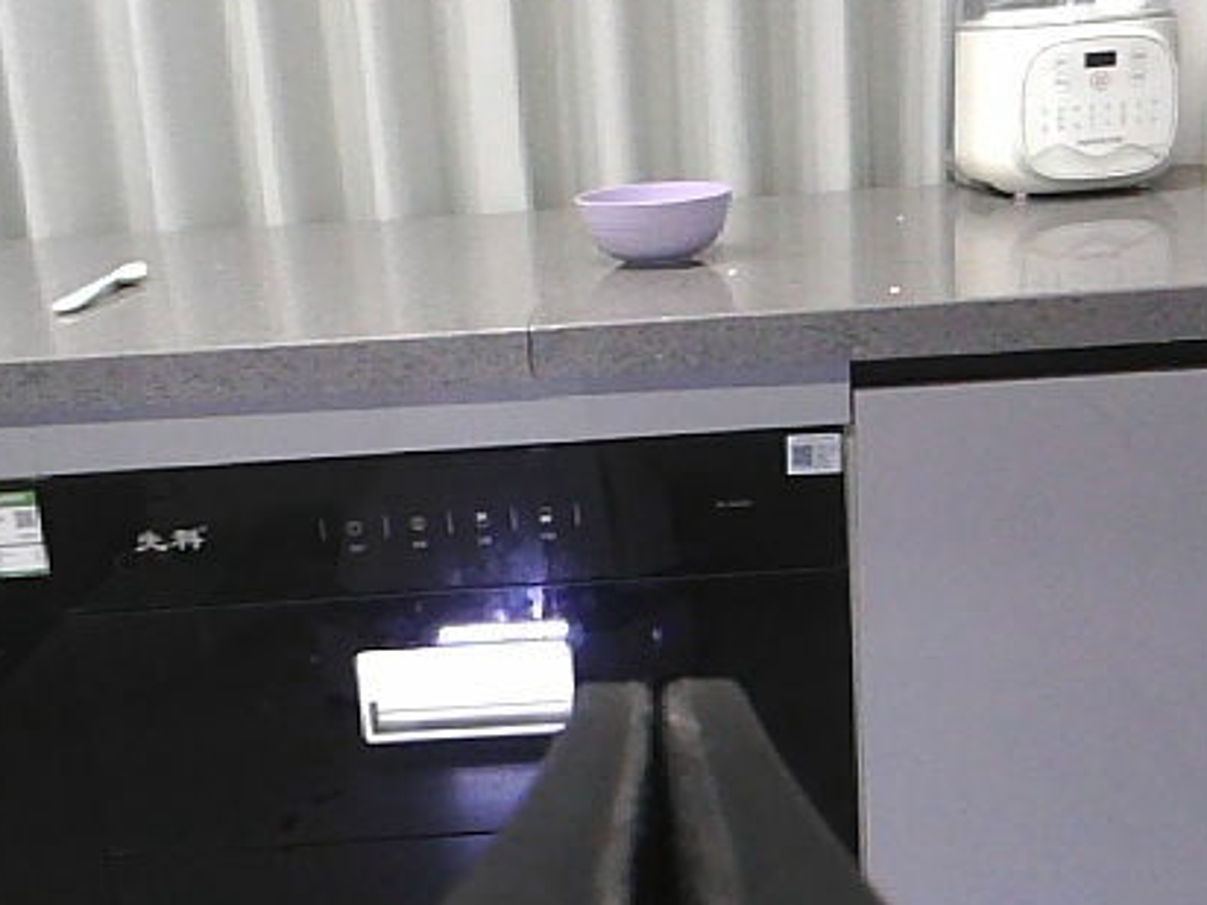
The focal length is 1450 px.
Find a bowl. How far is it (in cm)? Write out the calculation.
Pixel: (651, 224)
Edges: (587, 224), (722, 224)
Span in the image = 722 - 587 = 135 px
Physical span: about 11.1 cm
Depth = focal length * physical span / span in the image = 1450 * 11.1 / 135 = 119.2 cm
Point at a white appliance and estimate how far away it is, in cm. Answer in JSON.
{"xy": [1067, 24], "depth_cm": 137.4}
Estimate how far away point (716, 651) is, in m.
1.091
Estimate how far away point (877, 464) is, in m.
1.042
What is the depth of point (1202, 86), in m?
1.563
